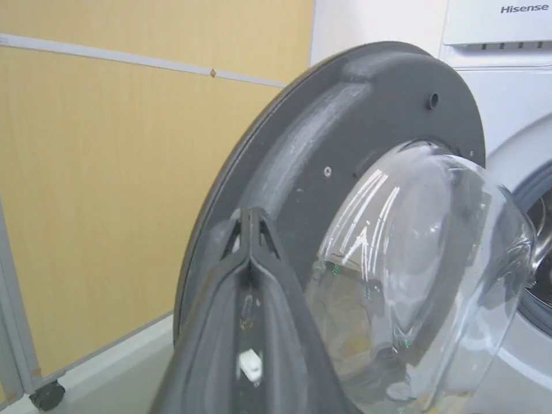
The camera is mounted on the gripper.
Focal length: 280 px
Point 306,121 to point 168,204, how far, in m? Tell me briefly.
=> Straight-line distance, point 306,121 to point 168,204: 0.654 meters.
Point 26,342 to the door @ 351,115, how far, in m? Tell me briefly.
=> Straight-line distance, point 26,342 to the door @ 351,115: 0.773 meters.
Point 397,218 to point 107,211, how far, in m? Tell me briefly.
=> Straight-line distance, point 397,218 to point 107,211: 0.640 meters.
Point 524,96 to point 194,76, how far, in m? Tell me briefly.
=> Straight-line distance, point 524,96 to point 194,76: 0.702 meters.
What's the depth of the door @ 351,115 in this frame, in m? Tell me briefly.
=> From the viewpoint of this photo, the door @ 351,115 is 0.217 meters away.
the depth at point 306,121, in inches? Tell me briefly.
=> Measured from the camera, point 306,121 is 8.4 inches away.
